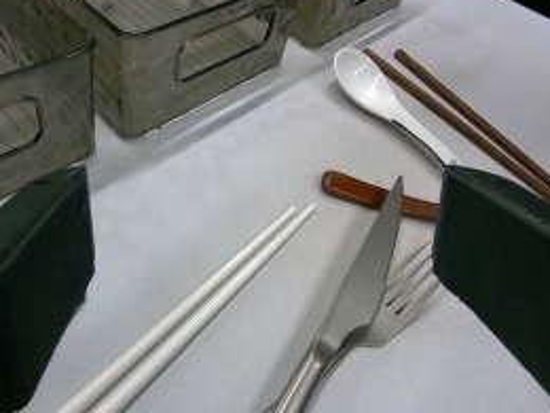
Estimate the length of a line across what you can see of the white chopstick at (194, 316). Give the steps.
Real size ~ 1.6 cm
Opposite edges: (182, 302), (204, 327)
Apparent size = sqrt((204 - 182)**2 + (327 - 302)**2) = 33 px
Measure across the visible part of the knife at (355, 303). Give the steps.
Real size ~ 1.9 cm
Opposite edges: (337, 294), (372, 313)
Apparent size = sqrt((372 - 337)**2 + (313 - 294)**2) = 40 px
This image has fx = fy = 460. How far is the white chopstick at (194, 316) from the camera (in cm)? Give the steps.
Depth = focal length * real size / apparent size = 460 * 1.6 / 33 = 22.3 cm
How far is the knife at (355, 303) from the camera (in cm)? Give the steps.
Depth = focal length * real size / apparent size = 460 * 1.9 / 40 = 21.9 cm
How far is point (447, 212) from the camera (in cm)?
9.2
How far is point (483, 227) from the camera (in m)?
0.082
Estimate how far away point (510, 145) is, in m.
0.341
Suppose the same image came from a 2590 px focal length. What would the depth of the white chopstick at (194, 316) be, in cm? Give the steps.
Depth = focal length * real size / apparent size = 2590 * 1.6 / 33 = 125.6 cm
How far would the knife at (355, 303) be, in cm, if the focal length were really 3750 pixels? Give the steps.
Depth = focal length * real size / apparent size = 3750 * 1.9 / 40 = 178.1 cm
